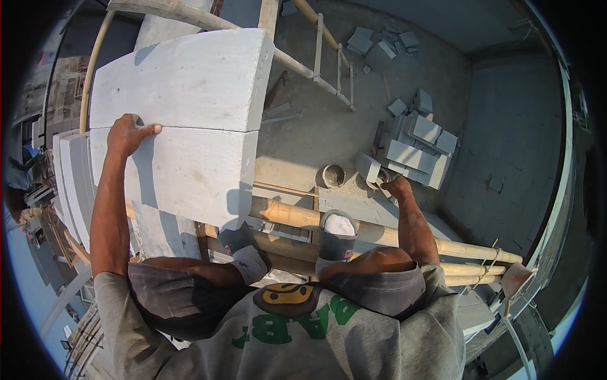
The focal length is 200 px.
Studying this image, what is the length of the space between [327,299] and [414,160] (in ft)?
6.474

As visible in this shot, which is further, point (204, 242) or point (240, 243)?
point (204, 242)

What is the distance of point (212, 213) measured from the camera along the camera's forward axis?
1.205 feet

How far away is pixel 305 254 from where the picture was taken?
1.885ft

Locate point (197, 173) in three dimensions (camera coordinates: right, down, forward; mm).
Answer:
(-206, -40, 337)

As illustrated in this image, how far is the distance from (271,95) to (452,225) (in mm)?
2902

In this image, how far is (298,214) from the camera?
53.9cm

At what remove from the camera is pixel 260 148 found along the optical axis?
237.1cm

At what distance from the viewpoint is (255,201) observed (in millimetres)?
544

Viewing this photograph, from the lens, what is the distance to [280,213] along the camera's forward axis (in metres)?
0.538

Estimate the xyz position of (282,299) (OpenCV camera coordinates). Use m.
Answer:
(-0.030, 0.147, 0.242)

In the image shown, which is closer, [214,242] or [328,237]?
[328,237]

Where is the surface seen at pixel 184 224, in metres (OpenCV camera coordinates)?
(-0.362, 0.093, 0.506)

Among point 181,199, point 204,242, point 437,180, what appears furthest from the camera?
point 437,180

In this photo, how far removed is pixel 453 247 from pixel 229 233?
785mm

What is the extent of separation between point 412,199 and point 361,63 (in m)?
2.238

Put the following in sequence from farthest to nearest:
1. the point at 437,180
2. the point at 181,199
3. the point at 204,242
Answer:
1. the point at 437,180
2. the point at 204,242
3. the point at 181,199

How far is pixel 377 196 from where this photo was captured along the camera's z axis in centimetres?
243.9

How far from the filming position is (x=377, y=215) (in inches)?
78.35

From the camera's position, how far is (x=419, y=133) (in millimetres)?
1524

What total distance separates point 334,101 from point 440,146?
1.299 m

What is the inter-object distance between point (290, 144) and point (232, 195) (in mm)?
2050
